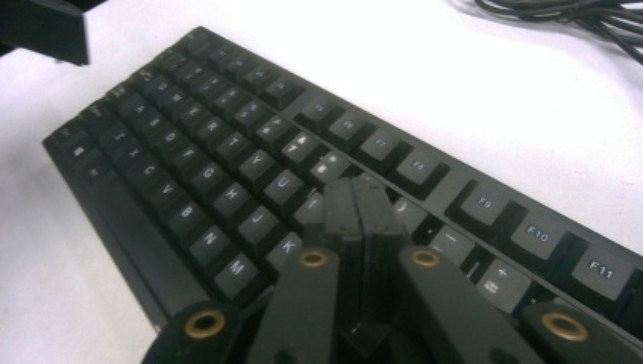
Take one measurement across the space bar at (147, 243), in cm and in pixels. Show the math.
Physical size ≈ 1.7 cm
Edge pixels: (128, 258), (159, 235)
Size in the image = √((159 − 128)² + (258 − 235)²) = 39 px
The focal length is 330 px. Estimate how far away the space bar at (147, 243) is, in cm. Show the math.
Distance from the camera = focal length × physical size / size in the image = 330 × 1.7 / 39 = 14.4 cm
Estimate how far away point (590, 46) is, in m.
0.180
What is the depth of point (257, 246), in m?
0.129
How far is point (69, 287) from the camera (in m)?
0.158
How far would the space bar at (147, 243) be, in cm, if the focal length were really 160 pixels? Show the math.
Distance from the camera = focal length × physical size / size in the image = 160 × 1.7 / 39 = 7.0 cm
